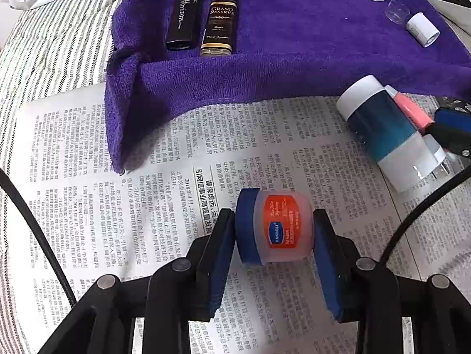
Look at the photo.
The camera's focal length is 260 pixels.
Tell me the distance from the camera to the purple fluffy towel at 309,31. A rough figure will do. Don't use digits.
Twenty-one centimetres.
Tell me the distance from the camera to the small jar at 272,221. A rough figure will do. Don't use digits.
Eleven centimetres.
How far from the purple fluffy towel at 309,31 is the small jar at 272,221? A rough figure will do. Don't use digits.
Seventeen centimetres.
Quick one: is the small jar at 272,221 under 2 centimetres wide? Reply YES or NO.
NO.
